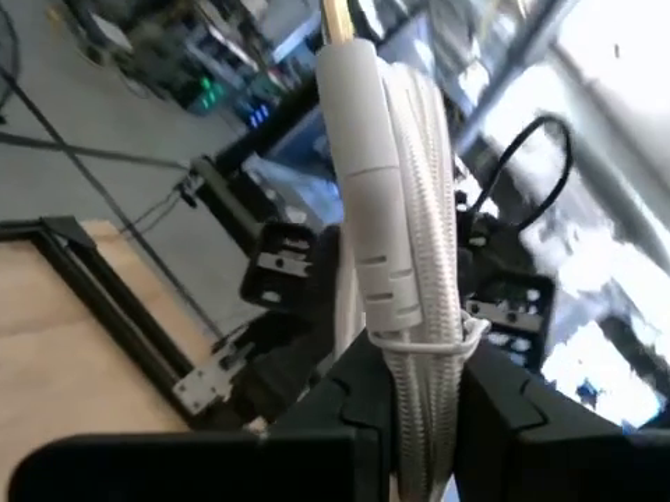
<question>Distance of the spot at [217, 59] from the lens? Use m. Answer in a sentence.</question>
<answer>The camera depth at the spot at [217, 59] is 4.73 m.</answer>
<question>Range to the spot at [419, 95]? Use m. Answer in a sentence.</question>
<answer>In this image, the depth of the spot at [419, 95] is roughly 0.09 m.</answer>
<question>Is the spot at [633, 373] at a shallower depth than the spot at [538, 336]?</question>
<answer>No</answer>
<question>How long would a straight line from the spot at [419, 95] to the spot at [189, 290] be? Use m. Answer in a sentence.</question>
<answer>The vector from the spot at [419, 95] to the spot at [189, 290] has a length of 2.71 m.</answer>
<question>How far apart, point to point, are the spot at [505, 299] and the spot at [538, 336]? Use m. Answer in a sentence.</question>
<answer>The actual distance between the spot at [505, 299] and the spot at [538, 336] is close to 0.03 m.</answer>
